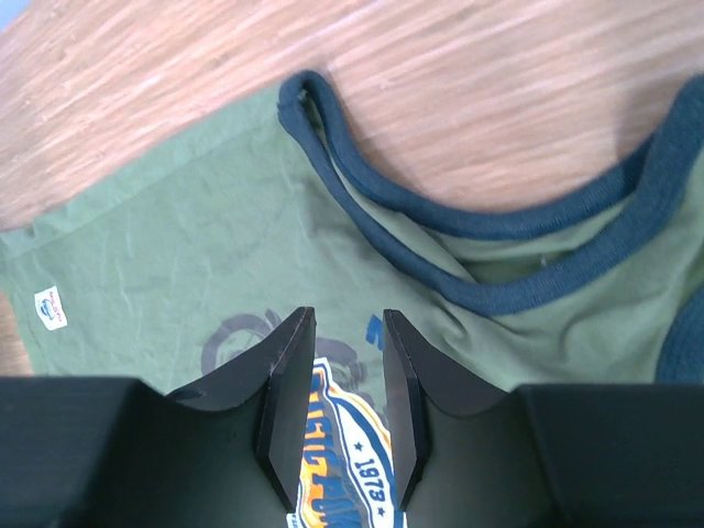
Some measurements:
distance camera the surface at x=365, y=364 About 26.9cm
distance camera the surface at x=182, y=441 About 4.6cm
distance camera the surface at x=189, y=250 About 32.1cm
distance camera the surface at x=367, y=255 About 25.1cm
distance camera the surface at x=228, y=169 About 28.8cm
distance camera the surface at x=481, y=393 About 7.6cm
